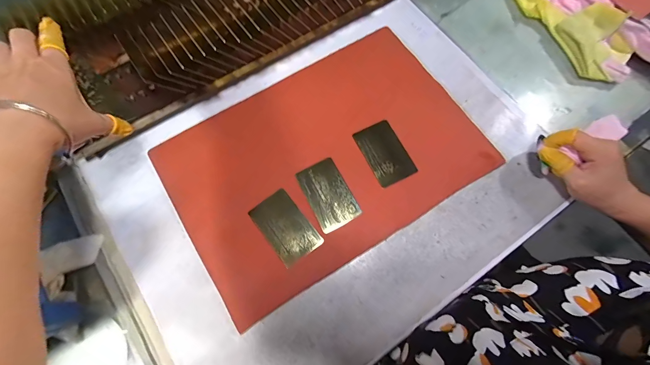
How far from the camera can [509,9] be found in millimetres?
492

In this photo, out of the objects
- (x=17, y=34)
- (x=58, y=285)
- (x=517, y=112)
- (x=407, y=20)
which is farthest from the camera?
(x=407, y=20)

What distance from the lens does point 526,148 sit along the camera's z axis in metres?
0.412

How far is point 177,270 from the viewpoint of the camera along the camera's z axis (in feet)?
1.206

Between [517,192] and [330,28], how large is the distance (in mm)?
342

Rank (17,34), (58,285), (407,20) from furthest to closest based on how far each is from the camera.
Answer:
(407,20) → (58,285) → (17,34)

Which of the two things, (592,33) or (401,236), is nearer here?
(401,236)

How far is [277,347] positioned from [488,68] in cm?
47.2

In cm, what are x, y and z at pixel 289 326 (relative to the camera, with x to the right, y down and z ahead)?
(-4.0, 16.2, 34.8)

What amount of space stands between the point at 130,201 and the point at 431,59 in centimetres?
45.9

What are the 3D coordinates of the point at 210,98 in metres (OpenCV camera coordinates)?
(-0.160, -0.118, 0.434)

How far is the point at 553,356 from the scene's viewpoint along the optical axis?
0.180m

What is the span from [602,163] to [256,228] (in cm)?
40.1

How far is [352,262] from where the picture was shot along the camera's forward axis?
368mm

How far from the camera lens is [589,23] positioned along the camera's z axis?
0.459 metres

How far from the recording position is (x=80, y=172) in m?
0.404

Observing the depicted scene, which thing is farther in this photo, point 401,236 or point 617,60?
point 617,60

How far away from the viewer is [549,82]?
0.450 meters

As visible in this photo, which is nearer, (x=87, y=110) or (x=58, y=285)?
(x=87, y=110)

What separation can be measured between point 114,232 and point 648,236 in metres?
0.624

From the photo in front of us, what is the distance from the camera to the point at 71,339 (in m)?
0.345

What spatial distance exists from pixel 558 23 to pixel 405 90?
271 millimetres

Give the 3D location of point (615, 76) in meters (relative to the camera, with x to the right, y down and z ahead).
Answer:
(0.416, -0.152, 0.444)
